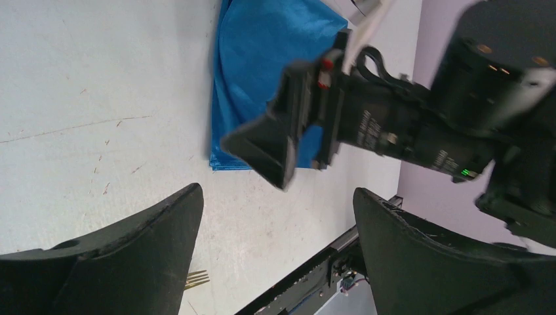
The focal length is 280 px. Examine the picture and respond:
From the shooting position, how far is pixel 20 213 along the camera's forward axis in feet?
0.712

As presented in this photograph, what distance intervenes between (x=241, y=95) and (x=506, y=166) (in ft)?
0.885

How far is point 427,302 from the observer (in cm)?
7.5

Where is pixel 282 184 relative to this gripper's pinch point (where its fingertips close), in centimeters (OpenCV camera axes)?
(0.4, 0.3, 7.8)

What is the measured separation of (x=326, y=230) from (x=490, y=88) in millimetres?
478

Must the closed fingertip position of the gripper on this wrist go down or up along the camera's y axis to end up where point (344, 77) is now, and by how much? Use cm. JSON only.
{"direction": "up", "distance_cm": 7.3}

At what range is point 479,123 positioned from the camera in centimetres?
15.6

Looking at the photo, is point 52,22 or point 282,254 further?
point 282,254

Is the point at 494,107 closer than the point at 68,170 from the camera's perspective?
Yes

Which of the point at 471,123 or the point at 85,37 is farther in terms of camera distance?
the point at 85,37

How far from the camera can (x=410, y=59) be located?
72.3cm

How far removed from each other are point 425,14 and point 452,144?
70.8 cm

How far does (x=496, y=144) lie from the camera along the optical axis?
17.7 cm

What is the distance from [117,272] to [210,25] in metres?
0.287

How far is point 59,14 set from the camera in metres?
0.210

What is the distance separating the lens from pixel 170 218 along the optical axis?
0.106 meters

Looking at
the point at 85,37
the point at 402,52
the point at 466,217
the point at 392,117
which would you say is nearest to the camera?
the point at 392,117

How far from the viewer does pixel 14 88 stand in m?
0.200

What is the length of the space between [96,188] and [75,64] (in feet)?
0.347

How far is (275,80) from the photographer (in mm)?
386

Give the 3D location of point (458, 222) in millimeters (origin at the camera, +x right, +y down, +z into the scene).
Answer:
(511, 182, 797)

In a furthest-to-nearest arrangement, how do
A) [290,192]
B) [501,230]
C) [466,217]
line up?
[466,217] > [501,230] > [290,192]

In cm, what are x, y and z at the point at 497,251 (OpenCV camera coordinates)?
(5.2, 2.2, 6.6)

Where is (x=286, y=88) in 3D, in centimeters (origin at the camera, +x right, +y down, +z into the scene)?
(0.5, -4.6, 18.2)

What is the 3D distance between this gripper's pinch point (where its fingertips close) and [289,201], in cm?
32.3

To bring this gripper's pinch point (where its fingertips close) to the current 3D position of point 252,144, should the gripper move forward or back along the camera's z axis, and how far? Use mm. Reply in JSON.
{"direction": "forward", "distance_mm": 89}
